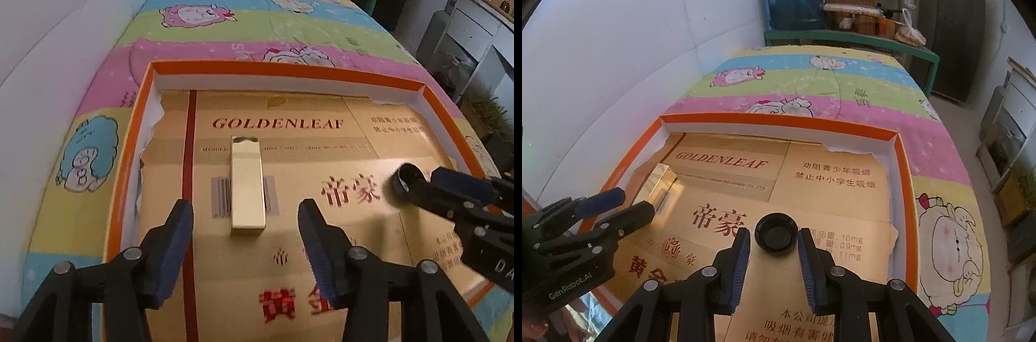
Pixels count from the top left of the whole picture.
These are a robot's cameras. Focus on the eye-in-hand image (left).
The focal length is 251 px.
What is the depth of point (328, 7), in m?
0.473
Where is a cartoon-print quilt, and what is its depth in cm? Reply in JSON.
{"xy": [249, 27], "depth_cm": 33.8}
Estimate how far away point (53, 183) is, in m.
0.146
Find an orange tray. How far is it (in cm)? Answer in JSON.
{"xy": [283, 71], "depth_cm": 21.8}
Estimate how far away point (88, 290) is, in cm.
6.0
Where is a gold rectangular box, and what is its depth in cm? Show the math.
Location: (247, 183)
Edges: (230, 186), (263, 184)
Size in pixels = sqrt((263 - 230)^2 + (186 - 184)^2) = 33 px
Real size ≈ 1.8 cm
Distance from the camera = focal length * real size / size in pixels = 251 * 1.8 / 33 = 13.7 cm
